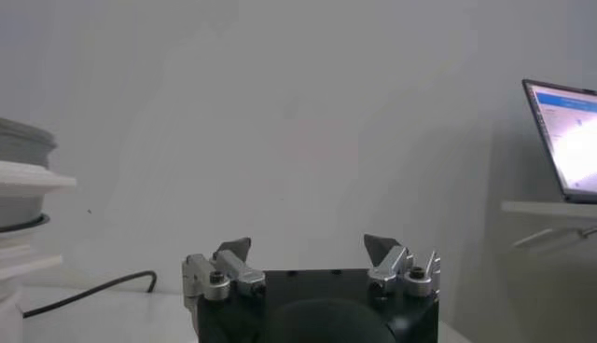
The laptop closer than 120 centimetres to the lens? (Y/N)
Y
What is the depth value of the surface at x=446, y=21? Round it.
68 centimetres
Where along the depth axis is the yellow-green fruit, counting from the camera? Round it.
no yellow-green fruit visible
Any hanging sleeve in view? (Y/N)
N
